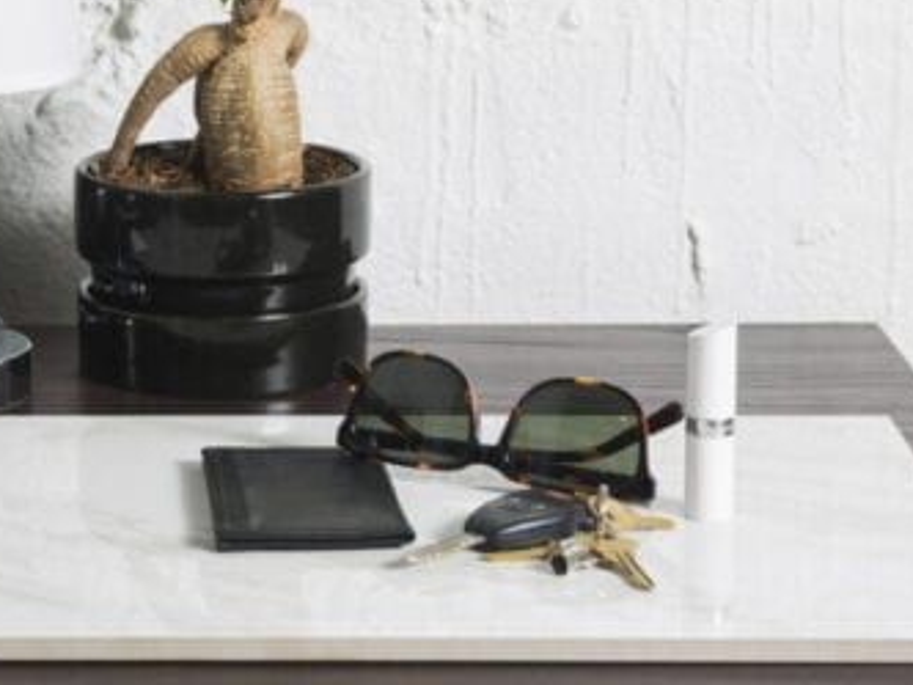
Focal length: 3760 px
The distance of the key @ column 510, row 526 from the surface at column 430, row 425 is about 12 centimetres.
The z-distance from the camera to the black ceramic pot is 189 centimetres.
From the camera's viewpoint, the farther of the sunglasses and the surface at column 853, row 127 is the surface at column 853, row 127.
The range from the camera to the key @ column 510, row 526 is 166 centimetres.
